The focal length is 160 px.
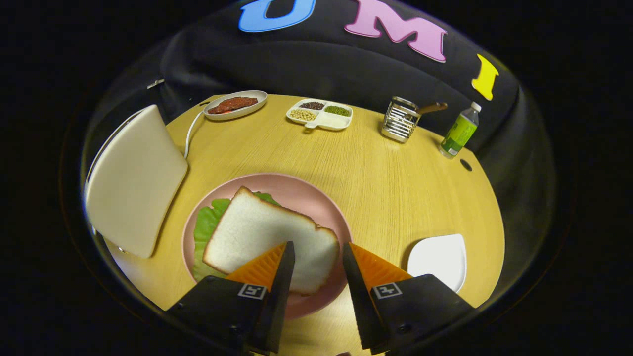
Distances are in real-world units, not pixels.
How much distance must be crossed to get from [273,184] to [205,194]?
0.389 ft

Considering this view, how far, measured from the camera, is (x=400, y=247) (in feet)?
0.641

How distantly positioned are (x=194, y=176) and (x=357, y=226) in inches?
11.45

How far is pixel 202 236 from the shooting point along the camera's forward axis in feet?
0.460

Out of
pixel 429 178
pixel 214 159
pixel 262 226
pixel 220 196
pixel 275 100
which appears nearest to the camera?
pixel 262 226

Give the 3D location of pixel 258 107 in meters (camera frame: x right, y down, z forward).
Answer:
(-0.175, -0.245, 0.379)

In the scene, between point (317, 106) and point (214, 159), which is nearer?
point (214, 159)

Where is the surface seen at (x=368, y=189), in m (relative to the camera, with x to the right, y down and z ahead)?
(0.078, 0.009, 0.261)

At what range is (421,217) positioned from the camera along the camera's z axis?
232 millimetres

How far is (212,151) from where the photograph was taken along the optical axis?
0.892ft

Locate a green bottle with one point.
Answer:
[460,132]

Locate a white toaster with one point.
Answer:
(133,180)

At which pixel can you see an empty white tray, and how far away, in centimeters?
[440, 259], 17.6 centimeters

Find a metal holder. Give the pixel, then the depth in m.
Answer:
(400, 126), 0.342 m

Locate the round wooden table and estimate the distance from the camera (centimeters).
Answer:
(395,188), 26.9 centimeters

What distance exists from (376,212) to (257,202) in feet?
0.552

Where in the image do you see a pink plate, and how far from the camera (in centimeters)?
(307,190), 21.0 centimeters

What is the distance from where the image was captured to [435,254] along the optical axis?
0.181 metres

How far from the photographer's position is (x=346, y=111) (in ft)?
1.371

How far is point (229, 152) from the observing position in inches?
10.83

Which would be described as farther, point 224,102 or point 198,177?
point 224,102

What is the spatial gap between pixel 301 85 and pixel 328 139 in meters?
0.340

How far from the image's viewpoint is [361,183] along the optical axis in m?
0.267
